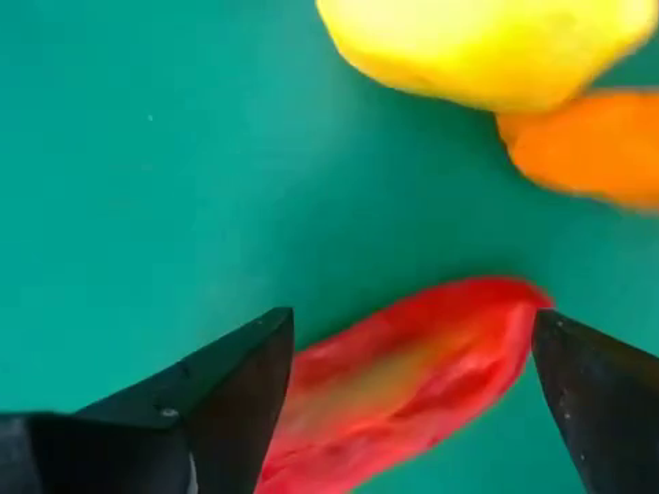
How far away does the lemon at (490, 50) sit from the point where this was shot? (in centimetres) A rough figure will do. 9 centimetres, roughly.
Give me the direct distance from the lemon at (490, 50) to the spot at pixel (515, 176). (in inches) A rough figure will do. That's roughly 2 inches.
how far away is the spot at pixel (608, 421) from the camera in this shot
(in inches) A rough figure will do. It's roughly 3 inches from the lens.
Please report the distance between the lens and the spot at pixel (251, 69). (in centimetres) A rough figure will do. Estimated at 13 centimetres.
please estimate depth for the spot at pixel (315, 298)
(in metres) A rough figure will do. Maybe 0.15 metres.
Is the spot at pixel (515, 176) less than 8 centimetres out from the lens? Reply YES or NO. NO
